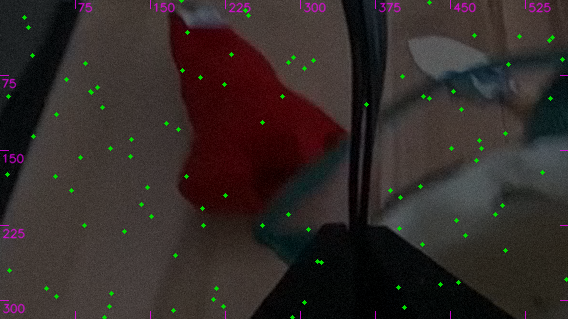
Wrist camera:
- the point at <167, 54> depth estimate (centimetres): 45.1
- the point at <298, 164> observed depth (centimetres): 34.8
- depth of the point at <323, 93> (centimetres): 42.8
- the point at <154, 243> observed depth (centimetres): 37.4
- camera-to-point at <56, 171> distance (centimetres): 40.2
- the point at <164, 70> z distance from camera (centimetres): 44.3
